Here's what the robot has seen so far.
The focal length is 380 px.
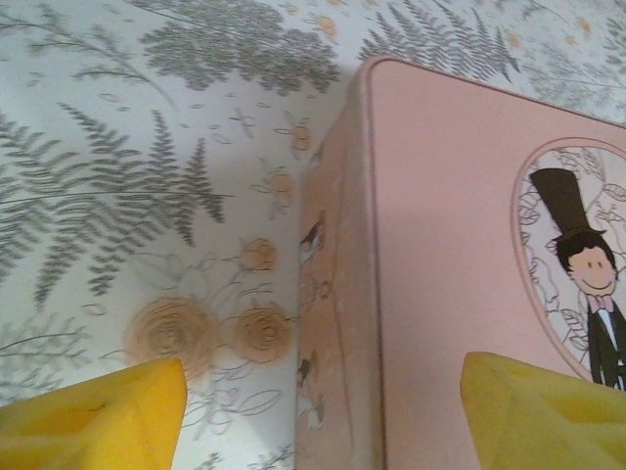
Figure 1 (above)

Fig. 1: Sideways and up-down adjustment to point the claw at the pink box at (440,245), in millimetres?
right: 40 millimetres, then up: 13 millimetres
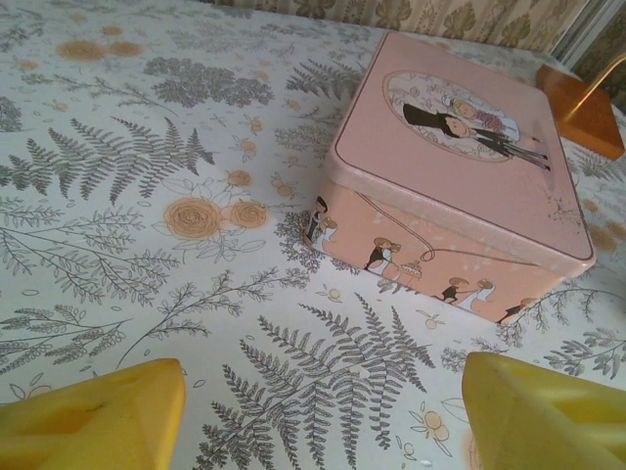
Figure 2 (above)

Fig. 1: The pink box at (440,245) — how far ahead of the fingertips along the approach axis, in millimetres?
approx. 44 millimetres
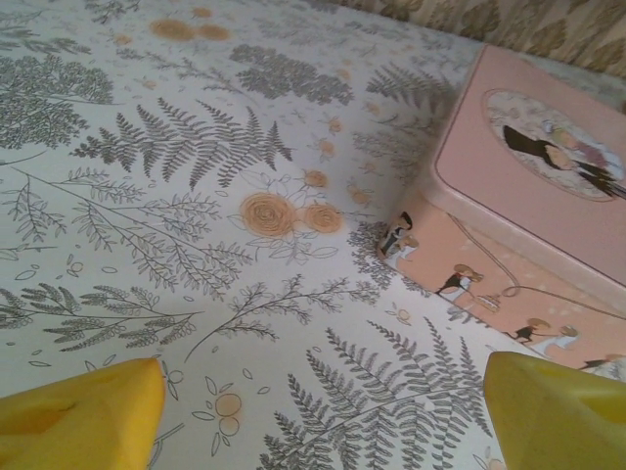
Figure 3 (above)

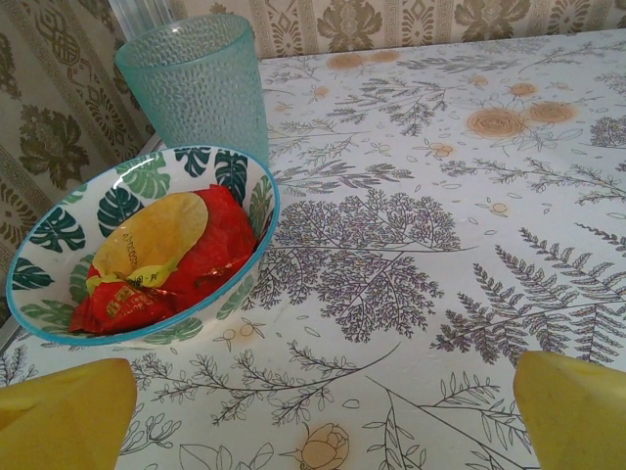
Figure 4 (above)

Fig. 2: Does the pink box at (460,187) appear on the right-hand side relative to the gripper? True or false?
true
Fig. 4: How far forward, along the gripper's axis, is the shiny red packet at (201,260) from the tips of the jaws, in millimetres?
approx. 73 millimetres
